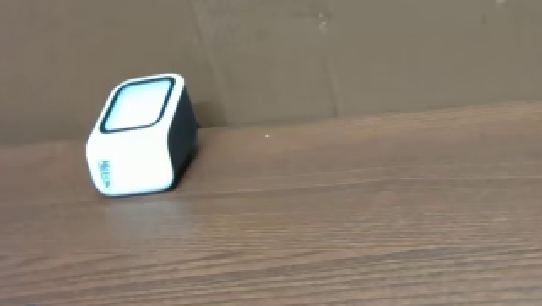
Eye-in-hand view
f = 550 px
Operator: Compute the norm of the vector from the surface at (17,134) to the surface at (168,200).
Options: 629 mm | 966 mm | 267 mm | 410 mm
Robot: 410 mm
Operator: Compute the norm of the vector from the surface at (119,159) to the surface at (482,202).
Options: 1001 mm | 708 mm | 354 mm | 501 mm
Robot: 354 mm
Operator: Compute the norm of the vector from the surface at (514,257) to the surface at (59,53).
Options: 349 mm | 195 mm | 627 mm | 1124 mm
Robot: 627 mm
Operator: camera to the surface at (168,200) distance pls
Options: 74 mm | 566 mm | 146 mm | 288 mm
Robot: 566 mm
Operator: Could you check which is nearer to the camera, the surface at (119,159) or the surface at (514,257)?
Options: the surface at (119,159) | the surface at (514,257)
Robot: the surface at (514,257)
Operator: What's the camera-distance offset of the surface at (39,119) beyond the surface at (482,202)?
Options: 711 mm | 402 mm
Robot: 402 mm
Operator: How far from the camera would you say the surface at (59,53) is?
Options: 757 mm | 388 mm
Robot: 757 mm
